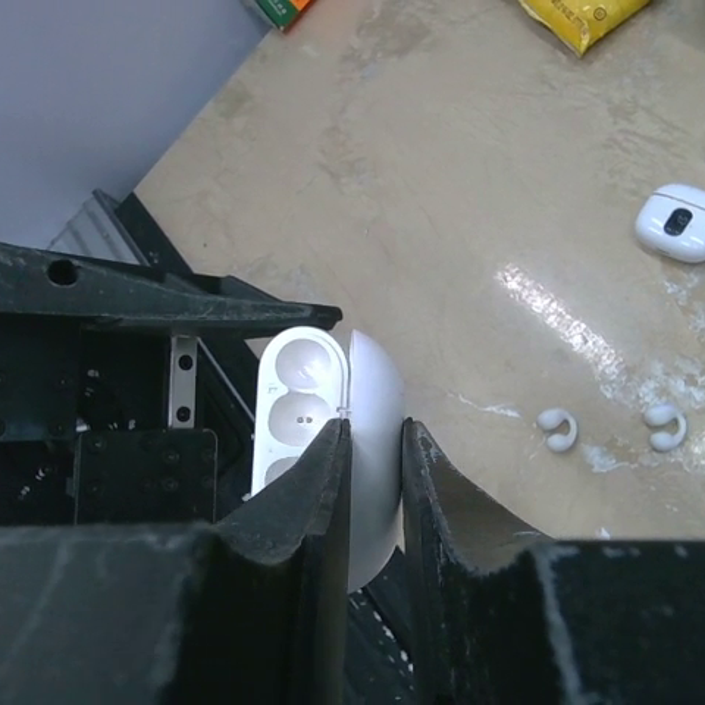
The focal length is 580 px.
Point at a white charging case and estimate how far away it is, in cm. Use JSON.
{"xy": [686, 221], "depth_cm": 35.6}
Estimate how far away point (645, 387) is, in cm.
36.3
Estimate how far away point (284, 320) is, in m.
0.163
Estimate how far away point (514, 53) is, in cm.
47.3
